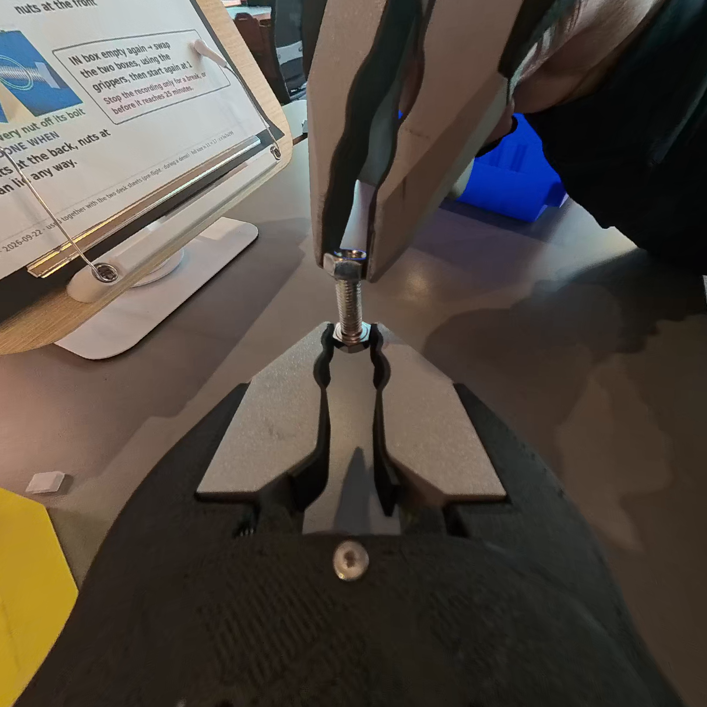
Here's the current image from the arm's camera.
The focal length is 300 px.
As seen in the photo, which lies farther from the camera: pixel (452, 83) or pixel (698, 244)?
Answer: Pixel (698, 244).
Report the depth value at pixel (26, 104).
Answer: Around 163 mm.
i need the depth for pixel (675, 116)
Answer: Around 159 mm.
What's the z-distance of pixel (513, 286) from the camera?
Answer: Around 285 mm.
Tell me the distance between pixel (26, 104) and pixel (698, 244).
Answer: Around 468 mm.
How far off is pixel (683, 411) from whoever took this picture?
Answer: Around 202 mm.
Let me know whether pixel (568, 167) is farther from the camera than 300 mm.
Answer: No.
